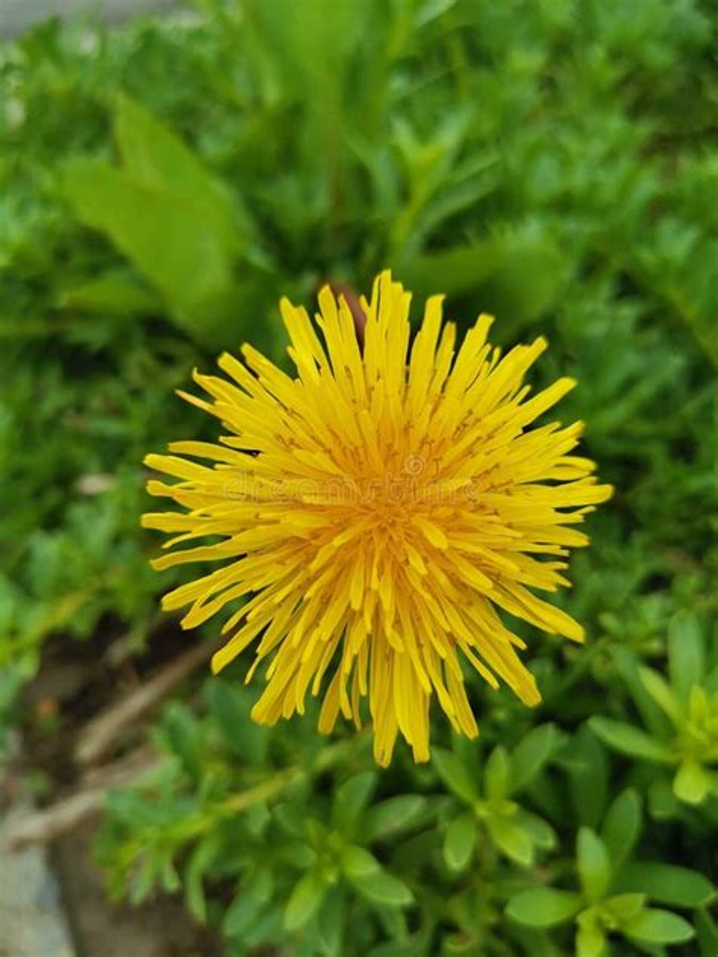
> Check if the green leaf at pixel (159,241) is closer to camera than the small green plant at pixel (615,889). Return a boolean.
false
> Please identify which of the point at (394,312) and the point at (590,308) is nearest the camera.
the point at (394,312)
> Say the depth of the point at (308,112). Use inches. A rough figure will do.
~9 inches
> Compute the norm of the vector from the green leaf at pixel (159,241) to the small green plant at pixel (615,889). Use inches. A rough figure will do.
~4 inches
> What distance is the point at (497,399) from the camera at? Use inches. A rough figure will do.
~6 inches
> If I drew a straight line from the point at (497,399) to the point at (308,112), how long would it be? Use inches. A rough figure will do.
~4 inches
